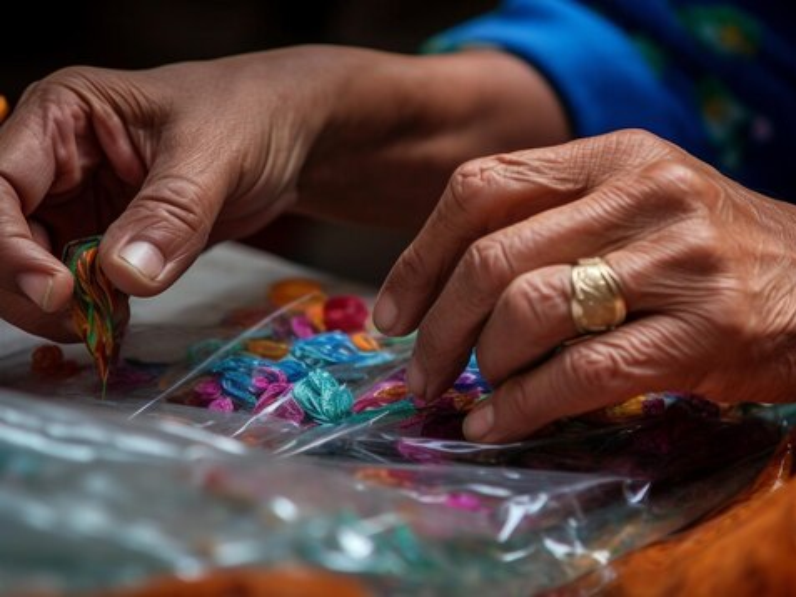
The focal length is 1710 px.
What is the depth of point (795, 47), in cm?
76.3
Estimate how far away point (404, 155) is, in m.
0.718
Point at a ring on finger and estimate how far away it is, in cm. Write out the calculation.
Pixel: (596, 297)
Endpoints: (589, 257), (601, 331)
Span in pixels = √((601 − 589)² + (331 − 257)²) = 75 px
Real span ≈ 2.1 cm
Distance = focal length × real span / span in pixels = 1710 × 2.1 / 75 = 47.9 cm
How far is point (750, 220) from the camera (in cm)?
49.7
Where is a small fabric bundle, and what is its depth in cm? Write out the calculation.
Pixel: (95, 306)
Endpoints: (80, 239), (104, 391)
Span in pixels = √((104 − 80)² + (391 − 239)²) = 154 px
Real span ≈ 4.8 cm
Distance = focal length × real span / span in pixels = 1710 × 4.8 / 154 = 53.3 cm
